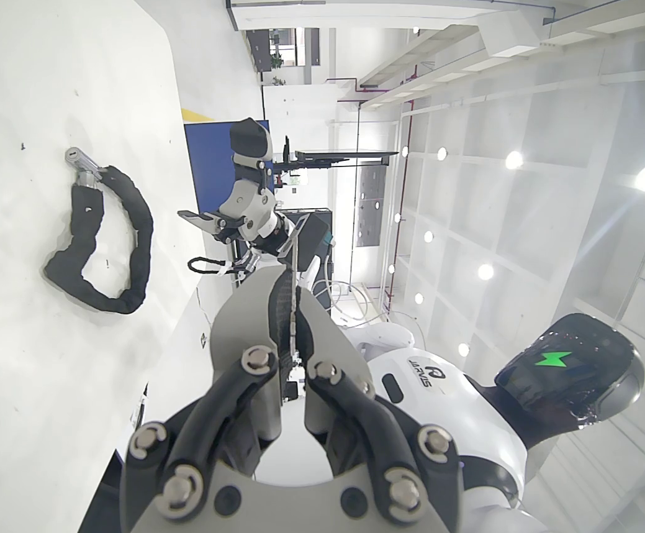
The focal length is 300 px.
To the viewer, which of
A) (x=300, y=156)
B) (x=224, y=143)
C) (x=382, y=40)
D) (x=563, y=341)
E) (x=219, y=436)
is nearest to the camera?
(x=219, y=436)

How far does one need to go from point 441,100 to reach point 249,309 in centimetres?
701.7

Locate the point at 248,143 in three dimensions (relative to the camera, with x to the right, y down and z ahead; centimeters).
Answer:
(-8.9, -14.7, 35.7)

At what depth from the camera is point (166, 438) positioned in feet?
0.22

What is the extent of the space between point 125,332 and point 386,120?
783.4cm

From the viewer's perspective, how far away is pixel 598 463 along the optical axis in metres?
3.03

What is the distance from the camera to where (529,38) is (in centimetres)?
417.2

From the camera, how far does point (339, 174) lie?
6.79 meters

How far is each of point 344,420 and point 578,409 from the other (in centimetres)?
63.0

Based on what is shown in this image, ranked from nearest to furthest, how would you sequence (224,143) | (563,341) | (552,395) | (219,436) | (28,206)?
(219,436)
(28,206)
(552,395)
(563,341)
(224,143)

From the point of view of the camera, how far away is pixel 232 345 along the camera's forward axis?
0.10 meters

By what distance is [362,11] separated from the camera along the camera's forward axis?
179.64 inches

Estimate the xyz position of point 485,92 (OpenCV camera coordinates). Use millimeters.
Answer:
(2597, -2770, 5065)

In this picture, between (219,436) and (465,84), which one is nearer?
(219,436)

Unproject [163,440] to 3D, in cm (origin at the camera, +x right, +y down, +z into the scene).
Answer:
(-3.9, 4.3, 6.5)

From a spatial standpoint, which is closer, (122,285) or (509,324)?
(122,285)

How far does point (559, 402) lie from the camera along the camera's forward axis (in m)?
0.51

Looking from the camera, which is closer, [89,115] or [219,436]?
[219,436]

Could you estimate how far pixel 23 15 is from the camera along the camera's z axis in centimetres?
24.4

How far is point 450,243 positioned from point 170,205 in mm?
5709

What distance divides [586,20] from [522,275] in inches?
123.94

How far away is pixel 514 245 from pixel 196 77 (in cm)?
469.8

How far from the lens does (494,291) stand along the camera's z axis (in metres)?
4.89
